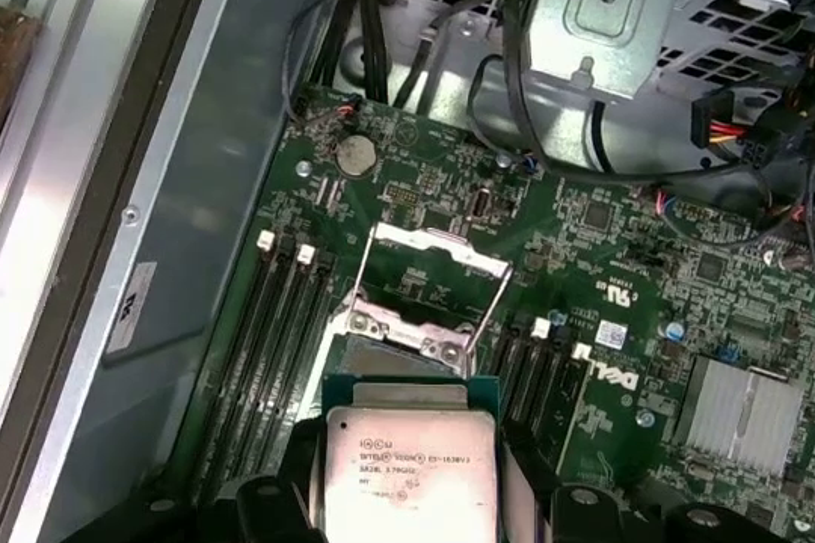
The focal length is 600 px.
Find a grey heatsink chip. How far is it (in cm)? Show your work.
Pixel: (741, 414)
Opposite edges: (727, 458), (752, 371)
Size in the image = sqrt((752 - 727)**2 + (458 - 371)**2) = 91 px
Actual size ~ 4.2 cm
Depth = focal length * actual size / size in the image = 600 * 4.2 / 91 = 27.7 cm
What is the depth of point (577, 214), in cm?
29.5
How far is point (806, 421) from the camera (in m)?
0.279
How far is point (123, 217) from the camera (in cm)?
15.7
